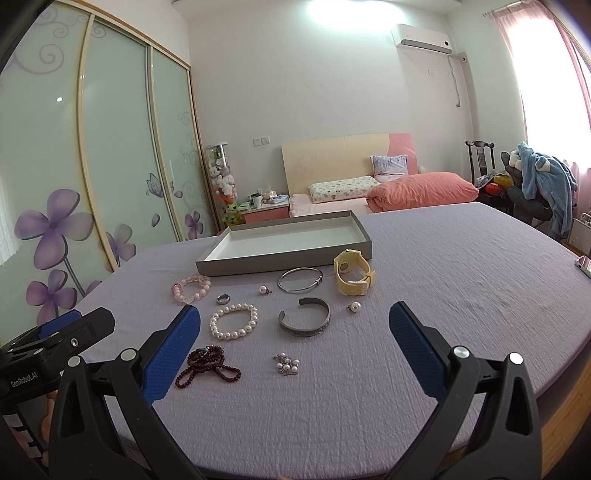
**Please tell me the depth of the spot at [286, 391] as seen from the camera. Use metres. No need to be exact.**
0.2

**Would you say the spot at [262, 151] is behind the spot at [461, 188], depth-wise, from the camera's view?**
Yes.

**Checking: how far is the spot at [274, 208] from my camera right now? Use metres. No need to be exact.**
2.2

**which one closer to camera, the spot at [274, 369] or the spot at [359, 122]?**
spot at [274, 369]

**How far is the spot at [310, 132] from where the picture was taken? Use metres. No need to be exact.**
2.2

